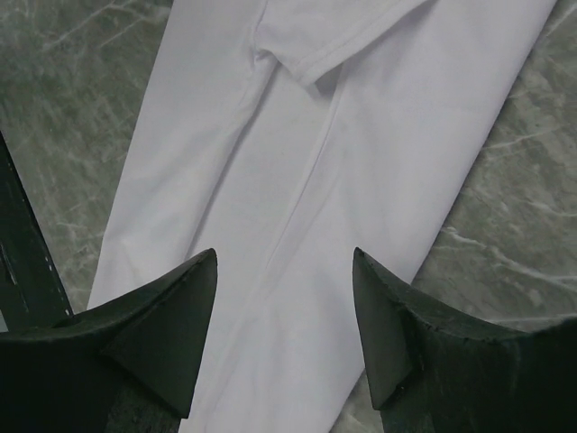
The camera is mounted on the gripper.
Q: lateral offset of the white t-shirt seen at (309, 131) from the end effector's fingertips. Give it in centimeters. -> 1.4 centimeters right or so.
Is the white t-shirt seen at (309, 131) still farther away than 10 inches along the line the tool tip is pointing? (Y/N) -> N
